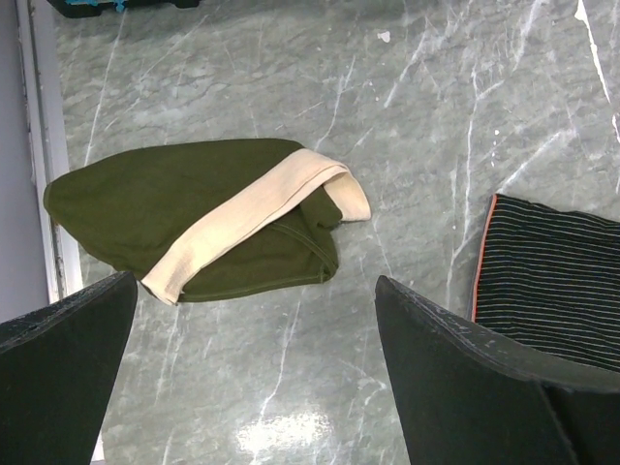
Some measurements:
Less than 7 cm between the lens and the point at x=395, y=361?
no

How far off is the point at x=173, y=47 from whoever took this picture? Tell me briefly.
Roughly 40.3 cm from the viewpoint.

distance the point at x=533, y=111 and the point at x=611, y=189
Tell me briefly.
Around 9.5 cm, point to point.

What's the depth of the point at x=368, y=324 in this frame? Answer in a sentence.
It's roughly 37.6 cm from the lens.

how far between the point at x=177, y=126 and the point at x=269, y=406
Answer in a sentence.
They're about 27.4 cm apart.

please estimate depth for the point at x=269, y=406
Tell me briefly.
36.9 cm, roughly.

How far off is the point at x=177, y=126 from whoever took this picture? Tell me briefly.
Roughly 39.4 cm.

